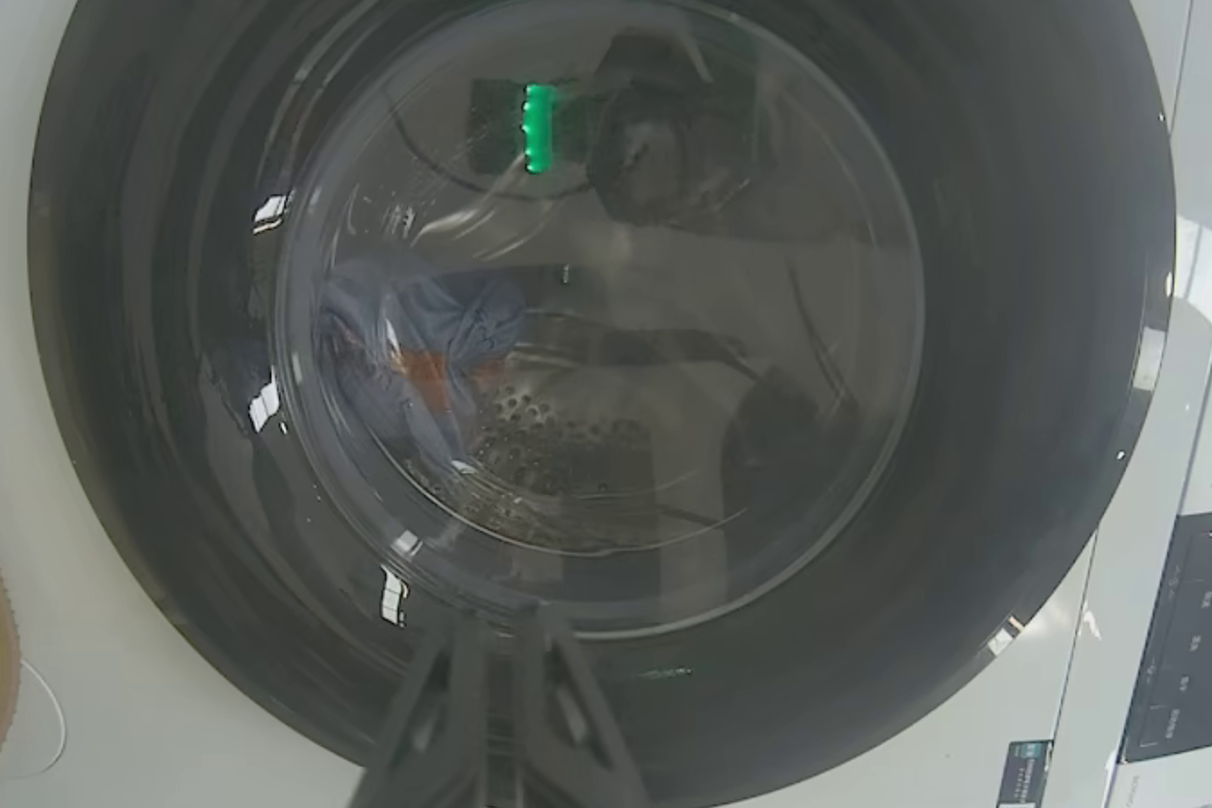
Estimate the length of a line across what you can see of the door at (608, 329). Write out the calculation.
Real span ≈ 46.9 cm
Edge pixels: (36, 329), (1140, 329)
Apparent span = 1140 − 36 = 1104 px
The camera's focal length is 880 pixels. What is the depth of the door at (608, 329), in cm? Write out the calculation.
Depth = focal length × real span / apparent span = 880 × 46.9 / 1104 = 37.4 cm
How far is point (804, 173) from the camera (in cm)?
37.5
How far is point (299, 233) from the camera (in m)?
0.399
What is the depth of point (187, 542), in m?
0.430
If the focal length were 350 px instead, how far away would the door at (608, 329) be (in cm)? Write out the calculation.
Depth = focal length × real span / apparent span = 350 × 46.9 / 1104 = 14.9 cm
